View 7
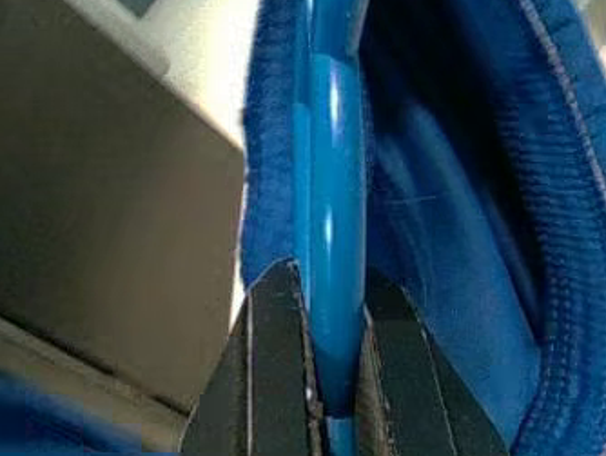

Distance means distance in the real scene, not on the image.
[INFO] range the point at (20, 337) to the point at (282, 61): 102 cm.
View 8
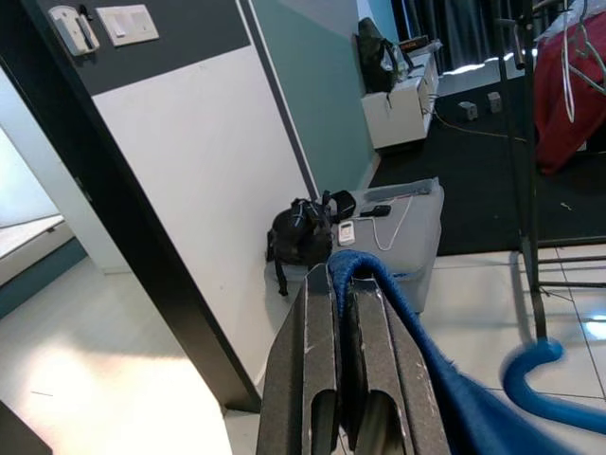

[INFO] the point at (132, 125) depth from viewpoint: 90 cm.
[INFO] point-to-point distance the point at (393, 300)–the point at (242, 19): 146 cm.
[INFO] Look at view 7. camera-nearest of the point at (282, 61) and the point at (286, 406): The point at (286, 406).
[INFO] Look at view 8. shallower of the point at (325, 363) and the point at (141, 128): The point at (325, 363).
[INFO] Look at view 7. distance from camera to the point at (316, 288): 9 cm.
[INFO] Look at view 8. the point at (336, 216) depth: 129 cm.
